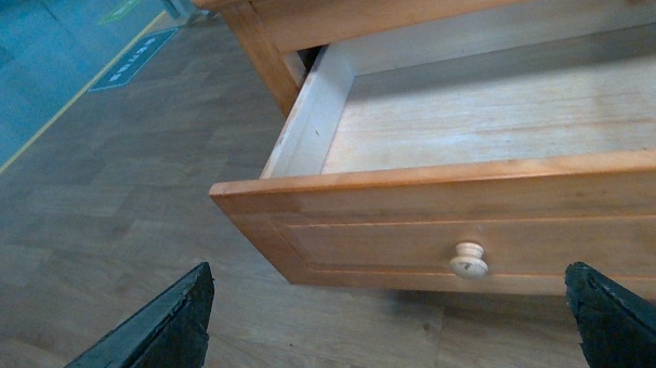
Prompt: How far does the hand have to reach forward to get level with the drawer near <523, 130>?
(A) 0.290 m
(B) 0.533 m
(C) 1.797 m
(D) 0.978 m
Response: A

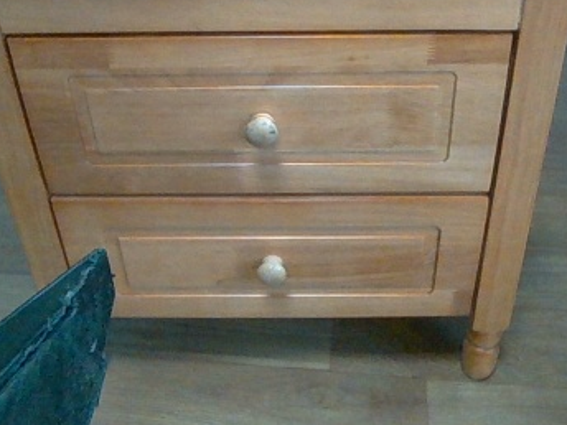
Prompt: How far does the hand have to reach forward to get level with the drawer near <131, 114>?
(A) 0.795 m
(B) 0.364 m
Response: B

